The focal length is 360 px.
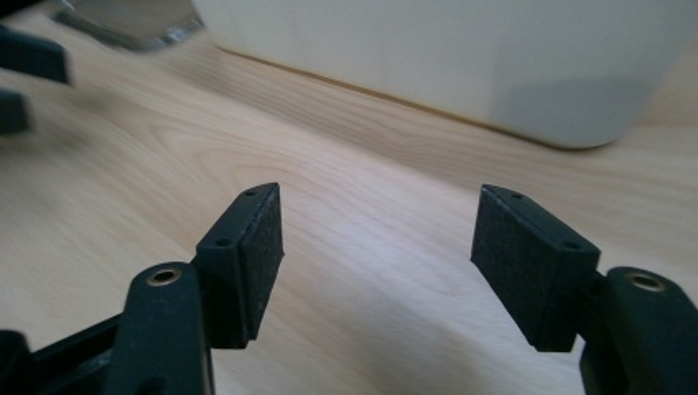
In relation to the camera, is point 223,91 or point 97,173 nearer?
point 97,173

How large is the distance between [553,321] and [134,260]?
163 millimetres

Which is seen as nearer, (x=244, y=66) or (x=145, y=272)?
(x=145, y=272)

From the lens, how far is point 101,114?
241 millimetres

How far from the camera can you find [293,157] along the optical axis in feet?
0.614

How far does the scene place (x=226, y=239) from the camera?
0.232 feet

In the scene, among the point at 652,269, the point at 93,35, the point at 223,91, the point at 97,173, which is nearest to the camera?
the point at 652,269

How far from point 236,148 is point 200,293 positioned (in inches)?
5.77

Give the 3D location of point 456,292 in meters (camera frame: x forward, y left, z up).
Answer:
(0.130, -0.040, -0.035)

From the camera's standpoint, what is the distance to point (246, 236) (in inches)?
2.84

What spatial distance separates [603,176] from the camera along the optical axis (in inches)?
6.02

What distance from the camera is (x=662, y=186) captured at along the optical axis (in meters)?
0.146

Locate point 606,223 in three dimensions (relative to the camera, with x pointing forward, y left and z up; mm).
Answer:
(139, -101, -10)

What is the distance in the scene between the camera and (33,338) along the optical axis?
0.141m

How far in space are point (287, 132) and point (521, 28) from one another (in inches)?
4.84

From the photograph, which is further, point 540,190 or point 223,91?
point 223,91

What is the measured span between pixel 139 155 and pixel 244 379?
14.9 centimetres

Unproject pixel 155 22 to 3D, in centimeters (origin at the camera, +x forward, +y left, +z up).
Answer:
(31.8, 17.3, 15.7)

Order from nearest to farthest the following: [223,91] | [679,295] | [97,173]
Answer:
1. [679,295]
2. [97,173]
3. [223,91]

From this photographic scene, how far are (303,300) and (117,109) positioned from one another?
20.1cm

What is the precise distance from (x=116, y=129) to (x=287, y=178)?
0.133 m

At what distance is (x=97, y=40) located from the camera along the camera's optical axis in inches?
12.46

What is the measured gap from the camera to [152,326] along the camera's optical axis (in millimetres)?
54
